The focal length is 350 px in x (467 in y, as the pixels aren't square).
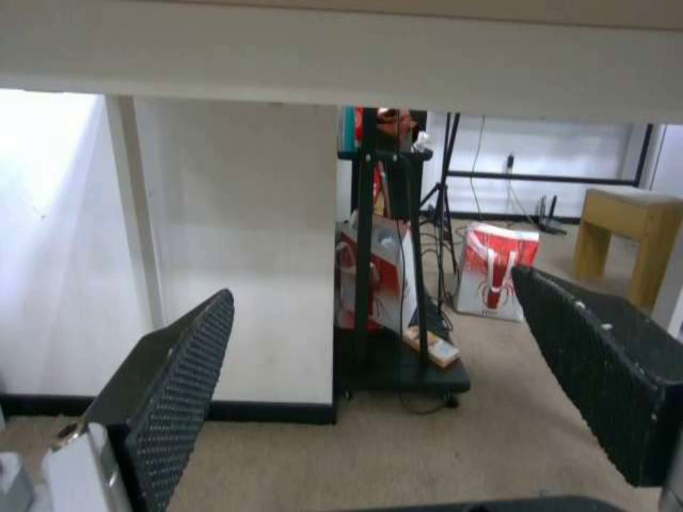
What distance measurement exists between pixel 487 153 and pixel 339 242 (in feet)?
7.25

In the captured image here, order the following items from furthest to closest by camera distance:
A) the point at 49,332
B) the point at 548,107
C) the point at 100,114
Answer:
the point at 49,332, the point at 100,114, the point at 548,107

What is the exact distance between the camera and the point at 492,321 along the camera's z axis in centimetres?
153.0

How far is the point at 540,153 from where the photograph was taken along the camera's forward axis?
113.65 inches

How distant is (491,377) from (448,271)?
77.8 cm

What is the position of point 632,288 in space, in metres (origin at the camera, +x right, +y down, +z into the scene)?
(1.450, 0.099, 1.732)

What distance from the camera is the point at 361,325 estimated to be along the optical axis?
1.05 meters

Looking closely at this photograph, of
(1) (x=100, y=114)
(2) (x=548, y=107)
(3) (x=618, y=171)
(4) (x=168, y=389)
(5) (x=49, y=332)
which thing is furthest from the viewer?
(3) (x=618, y=171)

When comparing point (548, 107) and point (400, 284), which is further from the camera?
point (400, 284)

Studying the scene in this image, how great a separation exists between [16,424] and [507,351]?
158.9cm

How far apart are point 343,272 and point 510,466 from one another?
24.15 inches

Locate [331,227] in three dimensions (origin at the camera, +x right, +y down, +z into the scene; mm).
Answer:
(-30, -61, 846)

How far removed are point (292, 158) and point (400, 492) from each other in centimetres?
64.4

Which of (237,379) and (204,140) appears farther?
(237,379)

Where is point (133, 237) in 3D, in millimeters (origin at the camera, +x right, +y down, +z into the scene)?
(-484, -41, 789)

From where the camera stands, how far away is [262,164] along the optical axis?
0.80 meters

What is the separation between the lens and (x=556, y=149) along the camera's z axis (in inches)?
113.56

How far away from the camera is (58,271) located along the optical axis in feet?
2.81

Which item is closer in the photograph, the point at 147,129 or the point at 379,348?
the point at 147,129

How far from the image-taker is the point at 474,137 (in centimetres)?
283.8

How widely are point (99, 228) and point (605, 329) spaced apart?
100.1cm

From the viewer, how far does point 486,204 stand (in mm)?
2946

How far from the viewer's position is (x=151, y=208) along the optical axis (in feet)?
2.68
